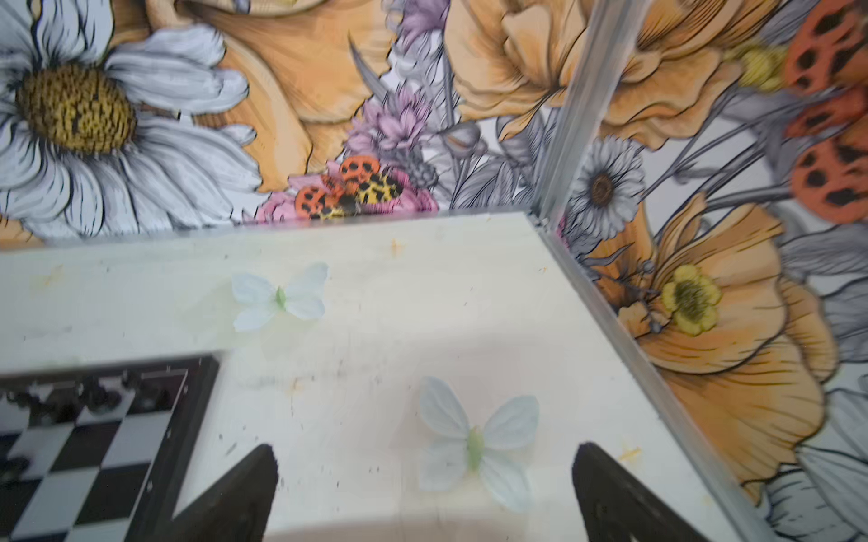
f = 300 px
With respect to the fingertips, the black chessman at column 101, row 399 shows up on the left side of the frame.
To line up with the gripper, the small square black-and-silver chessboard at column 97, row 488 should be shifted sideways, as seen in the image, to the right.
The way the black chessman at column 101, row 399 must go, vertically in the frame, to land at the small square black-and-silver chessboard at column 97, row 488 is down.
